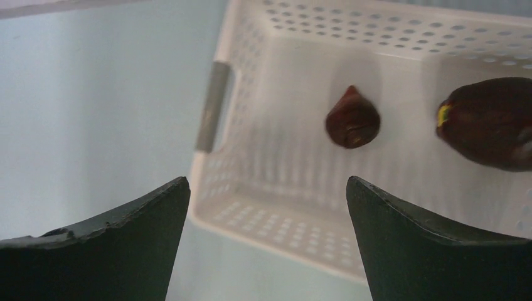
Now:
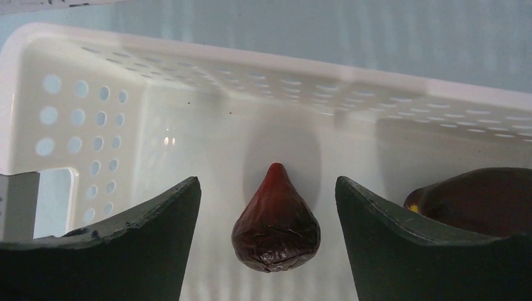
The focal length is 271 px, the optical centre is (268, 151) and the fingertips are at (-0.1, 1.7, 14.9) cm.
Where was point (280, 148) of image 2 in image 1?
[354, 75]
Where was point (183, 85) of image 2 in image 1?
[295, 35]
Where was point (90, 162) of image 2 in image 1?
[245, 74]
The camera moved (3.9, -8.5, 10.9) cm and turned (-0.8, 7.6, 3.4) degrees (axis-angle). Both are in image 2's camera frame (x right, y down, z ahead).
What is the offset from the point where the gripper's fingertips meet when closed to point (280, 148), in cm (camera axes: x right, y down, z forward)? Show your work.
Same point in image 1: (354, 75)
Lens distortion: small
With the camera's turn undone = (354, 75) rotated by (0.8, -7.6, -3.4) degrees = (312, 70)
Disparity in y = 70 - 148 = -78 px
Pixels from centre = 70 - 151 = -81 px
Depth = (focal length * move down - pixels from centre * move ahead) / disparity = (271 * (-8.5) - (-81) * 10.9) / (-78) = (-2303.5 - (-882.9)) / (-78) = -1420.6 / (-78) = 18.2 cm
Right of the camera = (x - centre x) * depth / focal length = (280 - 268) * 18.2 / 271 = 0.8 cm
Down from the camera = (y - centre y) * depth / focal length = (148 - 151) * 18.2 / 271 = -0.2 cm
From the fingertips = (right, down, depth) - fingertips = (0.8, -0.2, 18.2) - (-0.1, 1.7, 14.9) = (0.9, -1.9, 3.3) cm
Is that point where the fingertips would close? no
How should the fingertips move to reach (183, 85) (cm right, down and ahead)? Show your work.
Same point in image 1: (295, 35)
Lens distortion: small
With the camera's turn undone = (295, 35) rotated by (0.8, -7.6, -3.4) degrees = (252, 30)
Disparity in x = 252 - 183 = 69 px
Pixels from centre = 252 - 268 = -16 px
Depth = (focal length * move right - pixels from centre * move ahead) / disparity = (271 * 3.9 - (-16) * 10.9) / 69 = (1056.9 - (-174.4)) / 69 = 1231.3 / 69 = 17.8 cm
Right of the camera = (x - centre x) * depth / focal length = (183 - 268) * 17.8 / 271 = -5.6 cm
Down from the camera = (y - centre y) * depth / focal length = (85 - 151) * 17.8 / 271 = -4.3 cm
From the fingertips = (right, down, depth) - fingertips = (-5.6, -4.3, 17.8) - (-0.1, 1.7, 14.9) = (-5.5, -6.0, 2.9) cm
Is that point where the fingertips would close? no
